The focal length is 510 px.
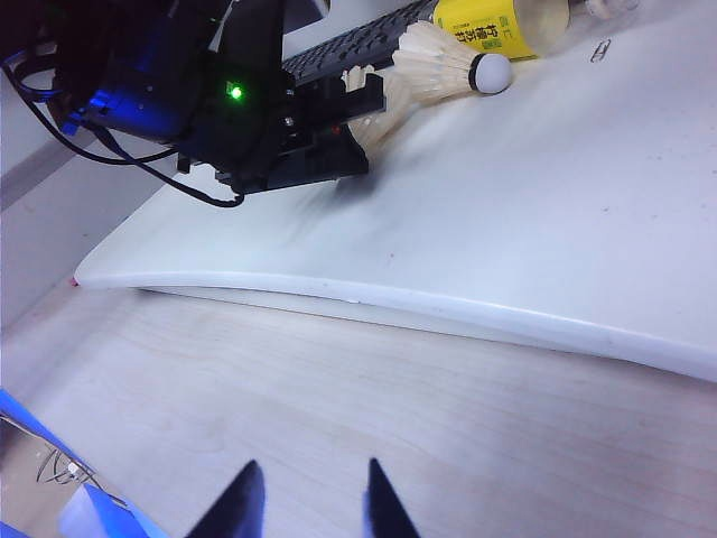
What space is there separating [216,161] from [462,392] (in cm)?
18.5

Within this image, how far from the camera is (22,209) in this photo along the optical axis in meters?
0.756

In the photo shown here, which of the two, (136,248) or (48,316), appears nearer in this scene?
(136,248)

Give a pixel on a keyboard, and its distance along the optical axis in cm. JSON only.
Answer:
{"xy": [360, 44], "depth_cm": 59.8}

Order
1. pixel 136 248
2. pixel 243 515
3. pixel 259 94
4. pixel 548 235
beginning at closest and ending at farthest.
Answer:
pixel 243 515 → pixel 548 235 → pixel 259 94 → pixel 136 248

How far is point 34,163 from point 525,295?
2.644 ft

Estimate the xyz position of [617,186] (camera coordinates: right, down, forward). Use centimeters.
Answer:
(11.7, -3.7, 23.7)

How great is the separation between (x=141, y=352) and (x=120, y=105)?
1.010ft

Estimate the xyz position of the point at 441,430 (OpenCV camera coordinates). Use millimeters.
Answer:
(39, 83, 258)

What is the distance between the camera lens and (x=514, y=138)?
0.315m

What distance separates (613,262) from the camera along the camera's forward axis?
205mm

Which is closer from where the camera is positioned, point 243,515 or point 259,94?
point 243,515

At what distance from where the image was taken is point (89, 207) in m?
0.821

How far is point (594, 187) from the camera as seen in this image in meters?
0.245

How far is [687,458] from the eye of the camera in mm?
195

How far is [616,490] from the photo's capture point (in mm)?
199

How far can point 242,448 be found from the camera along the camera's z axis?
0.319 metres

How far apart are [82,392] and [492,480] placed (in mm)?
405
